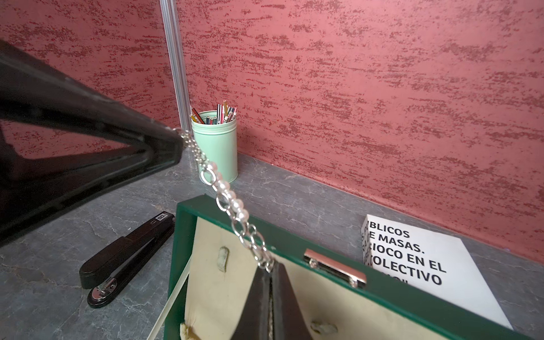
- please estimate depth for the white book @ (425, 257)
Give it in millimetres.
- I'd say 309 millimetres.
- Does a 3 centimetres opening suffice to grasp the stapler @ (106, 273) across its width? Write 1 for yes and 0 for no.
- 0
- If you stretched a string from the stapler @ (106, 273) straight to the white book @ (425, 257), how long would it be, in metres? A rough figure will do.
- Around 0.48 metres.
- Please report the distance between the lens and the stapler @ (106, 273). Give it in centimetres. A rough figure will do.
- About 26 centimetres from the camera.
